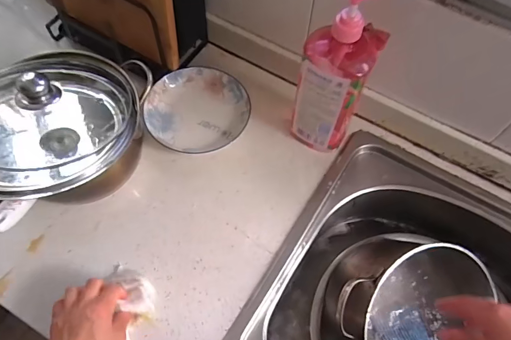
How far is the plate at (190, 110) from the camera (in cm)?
62.4
